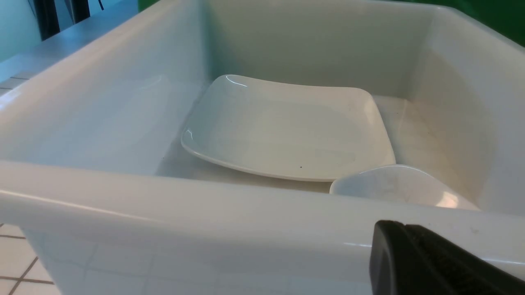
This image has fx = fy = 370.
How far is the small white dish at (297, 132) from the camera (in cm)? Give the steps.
True span ~ 26.2 cm
Edges: (188, 119), (389, 140)
Apparent span = sqrt((389 - 188)**2 + (140 - 119)**2) = 202 px
Depth = focal length * true span / apparent span = 370 * 26.2 / 202 = 48.0 cm
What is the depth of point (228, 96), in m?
0.557
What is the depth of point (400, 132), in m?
0.499
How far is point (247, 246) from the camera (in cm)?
13.6
